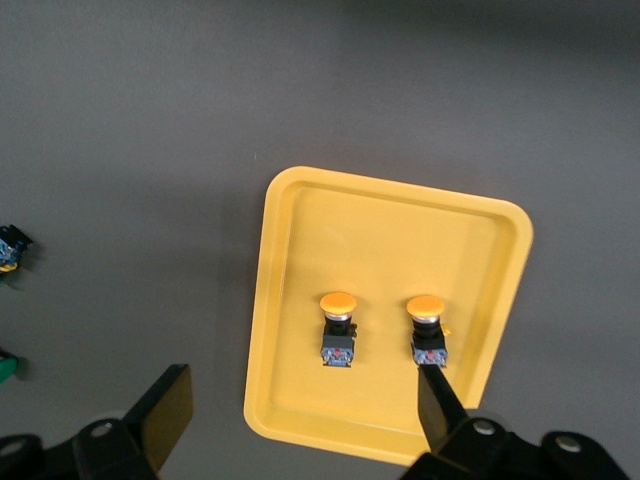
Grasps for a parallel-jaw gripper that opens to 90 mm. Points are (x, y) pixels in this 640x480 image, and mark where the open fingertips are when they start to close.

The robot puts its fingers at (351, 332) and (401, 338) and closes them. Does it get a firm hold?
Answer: No

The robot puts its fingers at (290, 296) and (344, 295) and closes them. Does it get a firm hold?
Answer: No

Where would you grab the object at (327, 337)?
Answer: [[316, 324], [365, 327]]

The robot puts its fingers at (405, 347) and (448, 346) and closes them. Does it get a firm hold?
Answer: Yes

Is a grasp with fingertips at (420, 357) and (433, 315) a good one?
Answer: No

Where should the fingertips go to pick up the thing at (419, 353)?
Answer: [[401, 327], [450, 323]]

